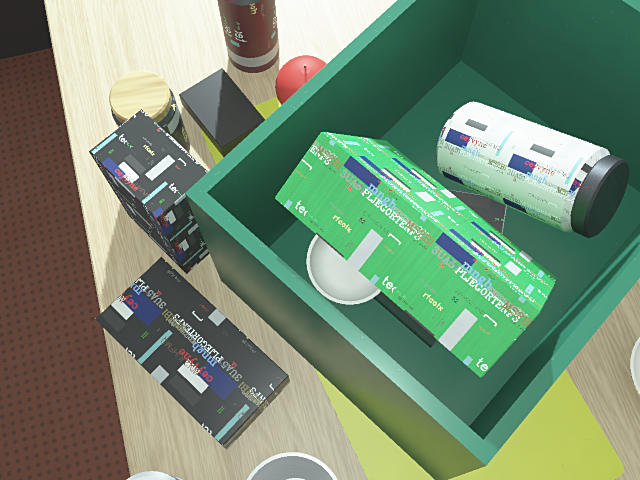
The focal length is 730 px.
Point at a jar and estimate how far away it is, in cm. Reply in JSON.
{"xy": [532, 168], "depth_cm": 60.6}
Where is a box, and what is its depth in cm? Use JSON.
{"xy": [418, 245], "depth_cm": 51.1}
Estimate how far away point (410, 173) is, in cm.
61.4
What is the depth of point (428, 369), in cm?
74.0
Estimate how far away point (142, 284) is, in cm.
73.9
